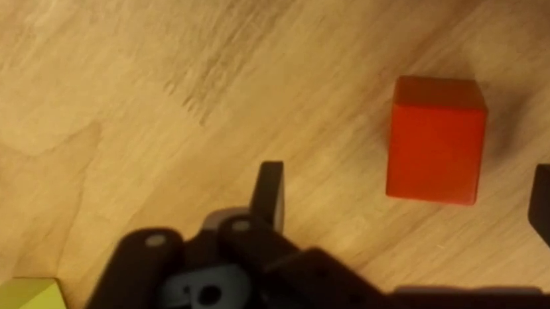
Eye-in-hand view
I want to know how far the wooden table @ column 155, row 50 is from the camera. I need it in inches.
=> The wooden table @ column 155, row 50 sits about 7.5 in away.
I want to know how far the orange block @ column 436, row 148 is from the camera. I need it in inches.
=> The orange block @ column 436, row 148 sits about 5.8 in away.
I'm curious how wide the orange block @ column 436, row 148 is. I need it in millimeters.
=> I'd put it at 27 mm.
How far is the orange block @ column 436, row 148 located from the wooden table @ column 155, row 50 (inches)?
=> Roughly 4.5 in.
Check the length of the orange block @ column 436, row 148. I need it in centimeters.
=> It comes to about 4.3 cm.
